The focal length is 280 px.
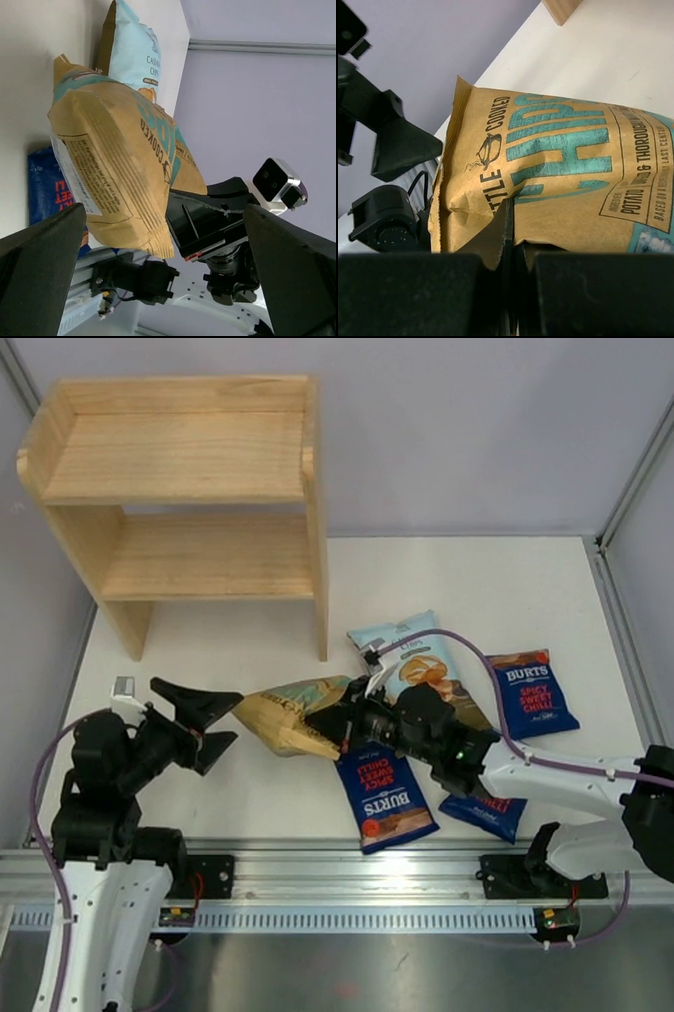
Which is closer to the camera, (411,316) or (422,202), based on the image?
(411,316)

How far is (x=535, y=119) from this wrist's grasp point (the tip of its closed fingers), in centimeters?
4.9

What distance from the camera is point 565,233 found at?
9.3 cm

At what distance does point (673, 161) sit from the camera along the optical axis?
0.118 metres

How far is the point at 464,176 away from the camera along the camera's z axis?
0.507 ft

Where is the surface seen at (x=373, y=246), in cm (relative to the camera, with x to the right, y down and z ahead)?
(-17.5, 10.5, 36.8)

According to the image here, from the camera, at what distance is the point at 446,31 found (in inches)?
22.80

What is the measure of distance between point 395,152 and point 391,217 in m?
0.139

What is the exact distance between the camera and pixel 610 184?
0.123m

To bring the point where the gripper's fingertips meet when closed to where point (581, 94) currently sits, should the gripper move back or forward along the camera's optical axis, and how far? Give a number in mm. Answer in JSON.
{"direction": "forward", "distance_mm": 258}

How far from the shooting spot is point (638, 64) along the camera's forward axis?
0.365 m

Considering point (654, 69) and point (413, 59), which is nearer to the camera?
point (654, 69)

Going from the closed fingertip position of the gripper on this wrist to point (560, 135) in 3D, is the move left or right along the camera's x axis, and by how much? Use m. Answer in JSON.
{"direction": "right", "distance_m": 0.024}

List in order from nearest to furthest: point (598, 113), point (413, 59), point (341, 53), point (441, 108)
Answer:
point (598, 113) → point (341, 53) → point (413, 59) → point (441, 108)

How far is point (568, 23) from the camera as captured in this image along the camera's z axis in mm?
499

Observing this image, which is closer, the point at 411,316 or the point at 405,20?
the point at 411,316

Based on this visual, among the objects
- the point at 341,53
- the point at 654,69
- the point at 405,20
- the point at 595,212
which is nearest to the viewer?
the point at 595,212

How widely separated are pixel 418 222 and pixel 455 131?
273mm

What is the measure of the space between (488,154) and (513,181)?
0.023m

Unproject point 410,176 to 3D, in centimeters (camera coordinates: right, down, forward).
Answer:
(-20.8, 1.9, 60.5)

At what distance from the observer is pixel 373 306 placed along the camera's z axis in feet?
0.099

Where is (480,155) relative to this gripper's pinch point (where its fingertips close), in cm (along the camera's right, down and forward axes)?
(-1.8, -2.8, 0.6)

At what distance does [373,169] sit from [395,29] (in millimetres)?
399

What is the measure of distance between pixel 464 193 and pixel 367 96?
19.5 cm

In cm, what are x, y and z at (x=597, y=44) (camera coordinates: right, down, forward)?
(14.5, -19.6, 42.9)

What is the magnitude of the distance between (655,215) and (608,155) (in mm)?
39

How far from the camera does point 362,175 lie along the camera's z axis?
67.0 cm
